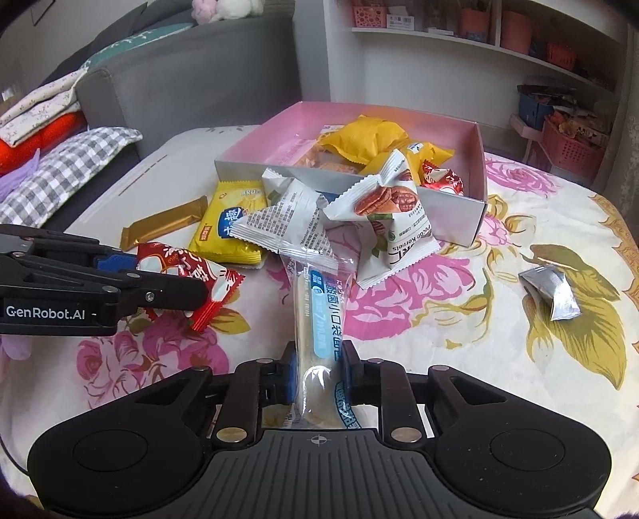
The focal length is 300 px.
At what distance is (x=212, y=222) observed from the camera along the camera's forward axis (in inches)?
8.80

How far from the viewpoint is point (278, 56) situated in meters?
0.826

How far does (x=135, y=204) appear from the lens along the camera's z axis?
325 mm

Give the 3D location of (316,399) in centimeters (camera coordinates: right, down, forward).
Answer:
(-0.1, 4.9, 11.1)

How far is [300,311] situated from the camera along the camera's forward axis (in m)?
0.136

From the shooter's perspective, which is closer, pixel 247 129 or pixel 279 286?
pixel 279 286

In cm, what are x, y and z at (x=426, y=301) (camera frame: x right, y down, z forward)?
(7.4, 1.8, 19.8)

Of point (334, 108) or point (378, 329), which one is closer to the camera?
point (378, 329)

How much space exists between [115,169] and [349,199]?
0.498 metres

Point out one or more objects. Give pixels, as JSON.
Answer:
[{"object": "clear bread stick pack", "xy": [320, 319]}]

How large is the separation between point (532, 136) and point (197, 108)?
104.9 centimetres

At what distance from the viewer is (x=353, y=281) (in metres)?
0.213

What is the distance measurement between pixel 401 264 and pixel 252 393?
0.540 ft

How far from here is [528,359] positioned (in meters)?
0.159

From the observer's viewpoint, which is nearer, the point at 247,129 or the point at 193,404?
the point at 193,404

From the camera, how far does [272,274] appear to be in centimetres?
22.6

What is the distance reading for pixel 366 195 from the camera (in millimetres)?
184

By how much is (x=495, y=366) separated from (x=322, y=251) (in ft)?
0.461
